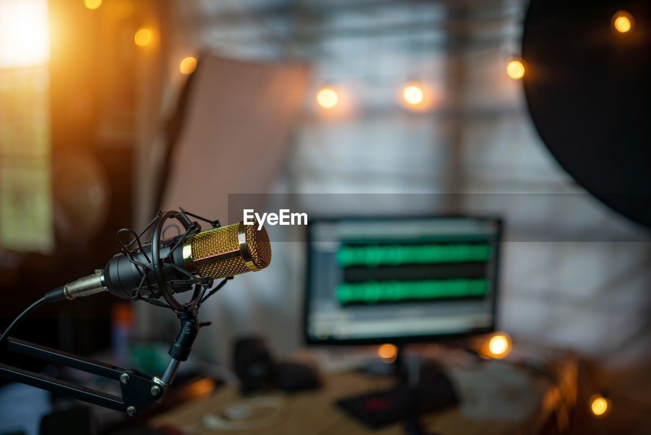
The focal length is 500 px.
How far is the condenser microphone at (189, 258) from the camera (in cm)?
55.3
